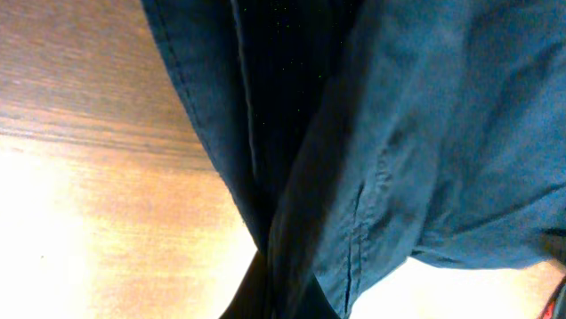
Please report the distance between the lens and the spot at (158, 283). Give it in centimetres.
24.9 centimetres

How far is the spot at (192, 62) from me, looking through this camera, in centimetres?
19.0 centimetres

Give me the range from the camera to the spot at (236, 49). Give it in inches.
7.5 inches

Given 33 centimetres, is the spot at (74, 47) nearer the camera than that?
yes

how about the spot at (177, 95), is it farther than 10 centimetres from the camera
yes

